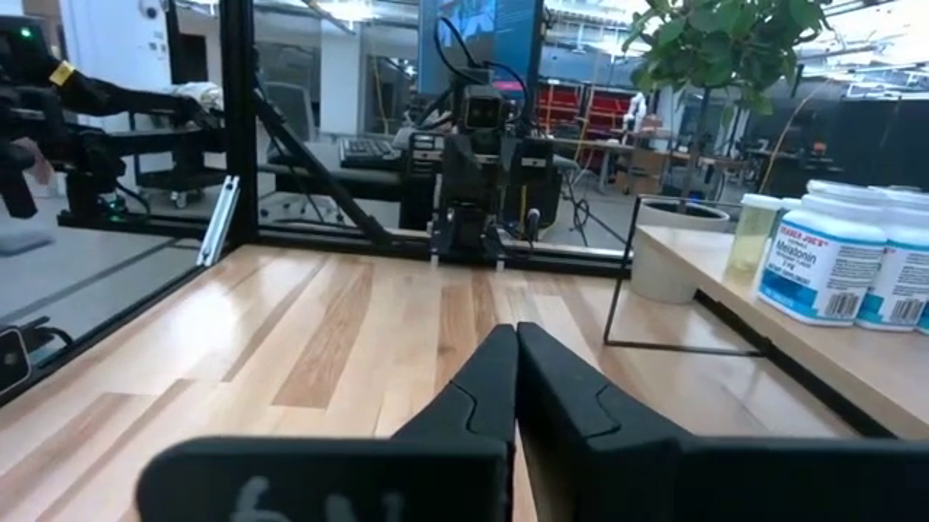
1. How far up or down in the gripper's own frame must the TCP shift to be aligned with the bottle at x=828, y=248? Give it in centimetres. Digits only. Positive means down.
3.6
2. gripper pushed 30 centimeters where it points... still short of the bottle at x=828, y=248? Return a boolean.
False
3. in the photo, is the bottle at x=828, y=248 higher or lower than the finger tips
Higher
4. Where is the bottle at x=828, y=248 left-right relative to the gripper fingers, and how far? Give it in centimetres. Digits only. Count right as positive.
20.7
